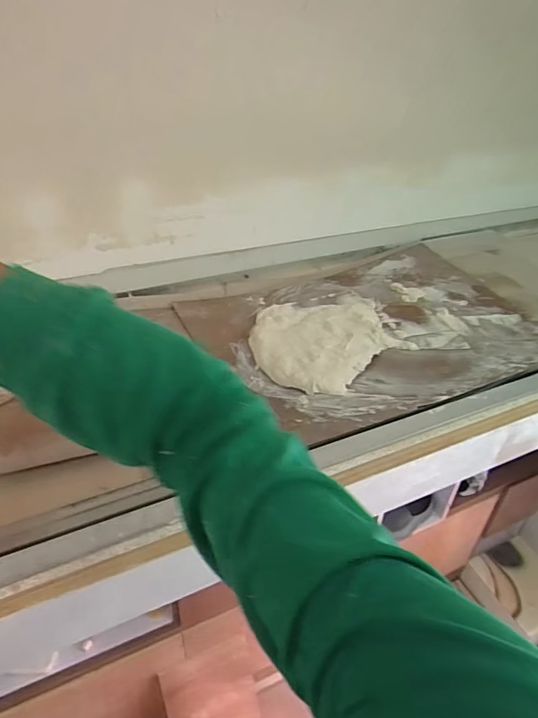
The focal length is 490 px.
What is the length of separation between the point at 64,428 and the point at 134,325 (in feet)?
0.27

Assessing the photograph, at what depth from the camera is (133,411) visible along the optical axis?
1.008ft

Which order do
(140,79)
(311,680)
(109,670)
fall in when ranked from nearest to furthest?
(311,680) < (140,79) < (109,670)

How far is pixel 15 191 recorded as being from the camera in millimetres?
623

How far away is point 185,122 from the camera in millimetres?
682

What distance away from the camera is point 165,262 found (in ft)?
2.60

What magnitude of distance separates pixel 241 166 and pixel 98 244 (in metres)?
0.26

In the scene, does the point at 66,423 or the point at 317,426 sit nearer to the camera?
the point at 66,423

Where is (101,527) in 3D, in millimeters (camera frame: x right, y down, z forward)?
(-145, 146, 422)

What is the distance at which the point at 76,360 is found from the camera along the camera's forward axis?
28.8cm

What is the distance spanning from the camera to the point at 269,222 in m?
0.84

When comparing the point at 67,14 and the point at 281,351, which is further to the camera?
the point at 281,351

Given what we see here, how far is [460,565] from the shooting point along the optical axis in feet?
6.52

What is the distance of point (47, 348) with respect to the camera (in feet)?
0.93

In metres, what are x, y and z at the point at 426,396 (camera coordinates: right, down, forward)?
(0.188, 0.044, 0.582)

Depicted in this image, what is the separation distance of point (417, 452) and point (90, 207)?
0.55m

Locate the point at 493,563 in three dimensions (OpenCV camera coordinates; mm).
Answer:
(893, 813, 1942)

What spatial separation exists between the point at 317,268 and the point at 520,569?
1.63 m

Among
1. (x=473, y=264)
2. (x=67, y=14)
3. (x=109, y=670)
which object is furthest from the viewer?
(x=109, y=670)

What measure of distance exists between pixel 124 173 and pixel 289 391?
38.1 centimetres

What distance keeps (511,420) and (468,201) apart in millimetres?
578

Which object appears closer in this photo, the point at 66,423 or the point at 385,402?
the point at 66,423

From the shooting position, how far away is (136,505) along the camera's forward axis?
17.88 inches
